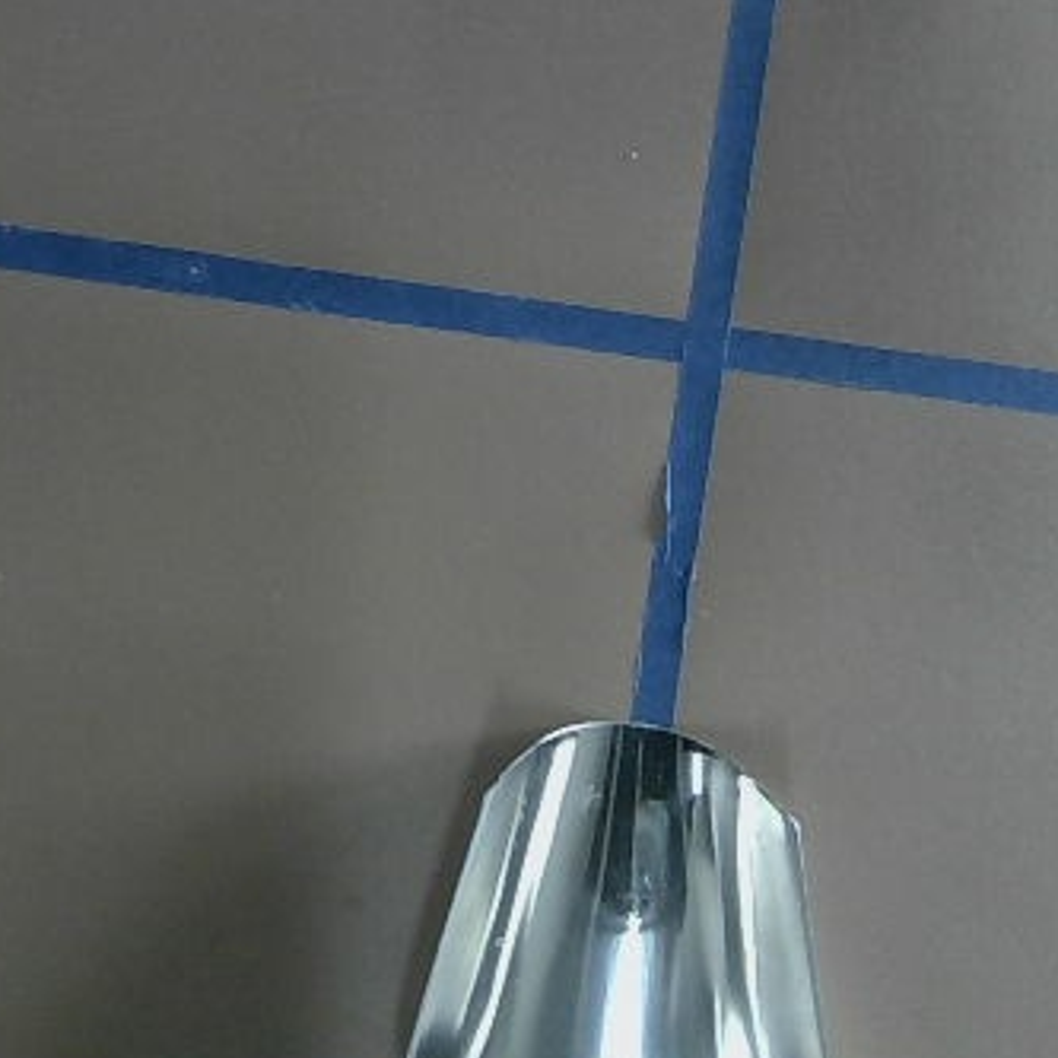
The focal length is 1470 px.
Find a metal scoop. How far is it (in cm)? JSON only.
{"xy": [617, 1018], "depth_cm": 32.0}
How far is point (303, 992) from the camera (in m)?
0.338
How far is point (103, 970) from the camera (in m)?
0.336
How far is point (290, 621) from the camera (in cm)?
33.8
